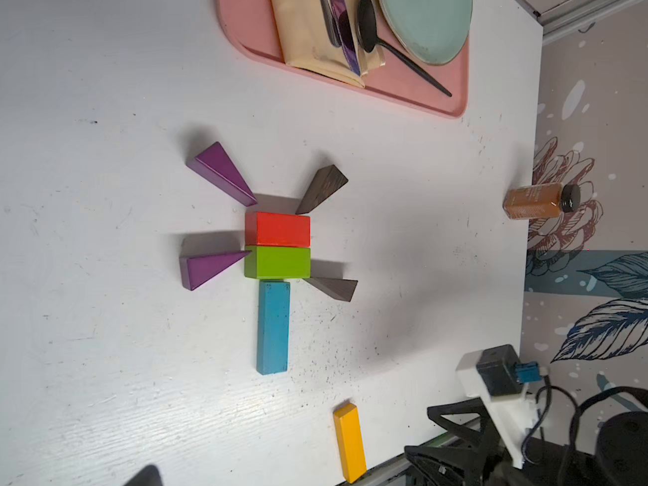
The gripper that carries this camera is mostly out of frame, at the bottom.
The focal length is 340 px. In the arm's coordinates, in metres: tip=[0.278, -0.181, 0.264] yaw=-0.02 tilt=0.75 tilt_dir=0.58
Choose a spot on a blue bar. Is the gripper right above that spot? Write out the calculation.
Blue bar: pixel (275, 291)
Going straight down, the gripper lands at: (150, 335)
Error right in the image ≈ 0.113 m
Error up in the image ≈ 0.031 m
Image right, in the arm's axes = (cos(yaw), sin(yaw)) = (cos(-0.02), sin(-0.02)) = (1.000, -0.020)
Image up, in the arm's axes = (-sin(yaw), cos(yaw)) = (0.020, 1.000)
Move = error right × image right + error up × image up = 0.113 × (1.000, -0.020) + 0.031 × (0.020, 1.000) = (0.114, 0.029) m
Target = tip + move = (0.278, -0.181) + (0.114, 0.029) = (0.392, -0.152) m
Distance to move = √(0.114² + 0.029²) = 0.118 m
Lined up (within 0.02 m)? 0.118 ≥ 0.02, so no
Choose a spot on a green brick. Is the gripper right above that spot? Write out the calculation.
Green brick: pixel (272, 262)
Going straight down, the gripper lands at: (150, 335)
Error right in the image ≈ 0.102 m
Error up in the image ≈ 0.059 m
Image right, in the arm's axes = (cos(yaw), sin(yaw)) = (cos(-0.02), sin(-0.02)) = (1.000, -0.020)
Image up, in the arm's axes = (-sin(yaw), cos(yaw)) = (0.020, 1.000)
Move = error right × image right + error up × image up = 0.102 × (1.000, -0.020) + 0.059 × (0.020, 1.000) = (0.103, 0.057) m
Target = tip + move = (0.278, -0.181) + (0.103, 0.057) = (0.381, -0.124) m
Distance to move = √(0.103² + 0.057²) = 0.118 m
Lined up (within 0.02 m)? 0.118 ≥ 0.02, so no
